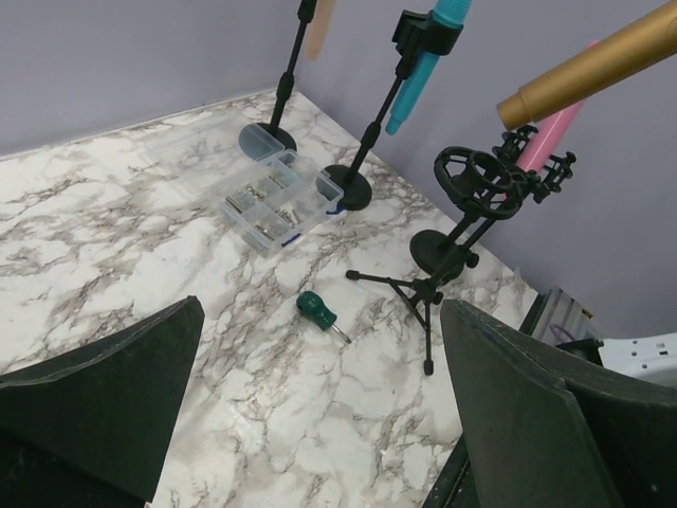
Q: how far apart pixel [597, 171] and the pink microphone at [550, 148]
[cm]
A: 24.7
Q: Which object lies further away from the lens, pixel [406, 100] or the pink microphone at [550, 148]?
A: pixel [406, 100]
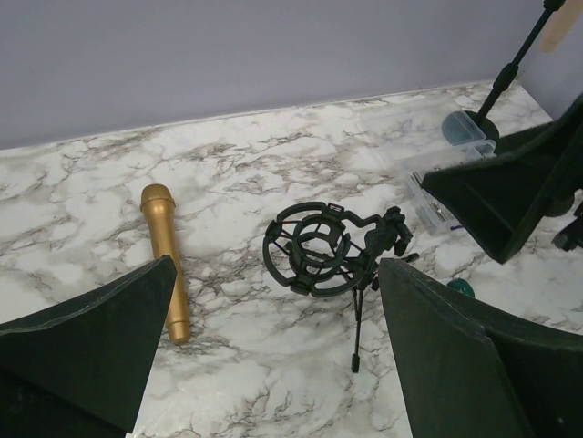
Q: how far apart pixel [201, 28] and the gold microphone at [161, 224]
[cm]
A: 30.0
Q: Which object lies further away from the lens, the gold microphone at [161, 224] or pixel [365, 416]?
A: gold microphone at [161, 224]
